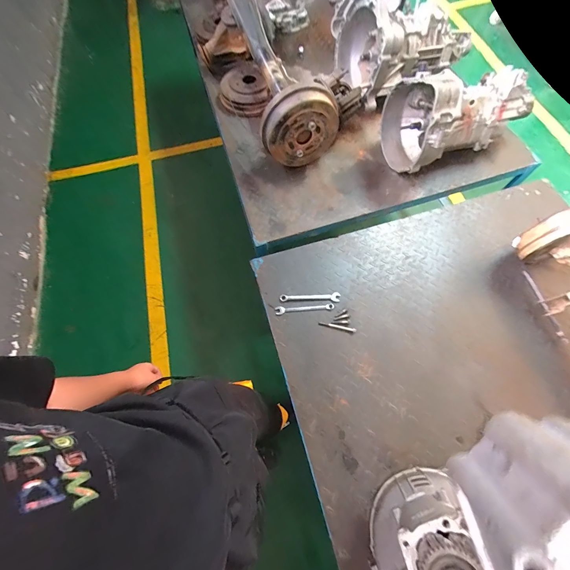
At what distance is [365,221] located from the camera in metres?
0.96

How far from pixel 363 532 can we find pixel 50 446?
27.61 inches

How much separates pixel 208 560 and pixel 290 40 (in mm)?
1841

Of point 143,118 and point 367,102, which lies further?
point 143,118

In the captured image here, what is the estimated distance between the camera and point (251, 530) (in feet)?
1.45

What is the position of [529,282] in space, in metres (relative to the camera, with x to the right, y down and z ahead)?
(0.730, -0.006, 0.811)

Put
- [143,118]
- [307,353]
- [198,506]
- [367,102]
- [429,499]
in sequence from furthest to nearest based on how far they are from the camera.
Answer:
[143,118] → [367,102] → [307,353] → [429,499] → [198,506]

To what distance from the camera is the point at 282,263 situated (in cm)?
87.2

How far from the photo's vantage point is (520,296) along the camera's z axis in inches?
31.97

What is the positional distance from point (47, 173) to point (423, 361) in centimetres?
242.2

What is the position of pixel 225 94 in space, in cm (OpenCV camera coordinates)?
(-24.2, -77.5, 110.5)

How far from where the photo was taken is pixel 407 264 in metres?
0.87

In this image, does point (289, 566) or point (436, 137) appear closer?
point (436, 137)

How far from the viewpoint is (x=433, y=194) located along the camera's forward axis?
978 mm

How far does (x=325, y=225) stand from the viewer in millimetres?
924

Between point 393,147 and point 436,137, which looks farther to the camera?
point 393,147

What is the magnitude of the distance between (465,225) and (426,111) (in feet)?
1.33

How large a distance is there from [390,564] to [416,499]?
0.13 m

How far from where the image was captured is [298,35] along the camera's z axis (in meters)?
1.33

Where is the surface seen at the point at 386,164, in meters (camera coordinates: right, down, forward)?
(0.382, -0.454, 1.026)

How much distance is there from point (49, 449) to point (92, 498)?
53 millimetres

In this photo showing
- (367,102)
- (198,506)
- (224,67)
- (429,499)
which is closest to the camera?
(198,506)

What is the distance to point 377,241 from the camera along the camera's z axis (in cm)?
90.4
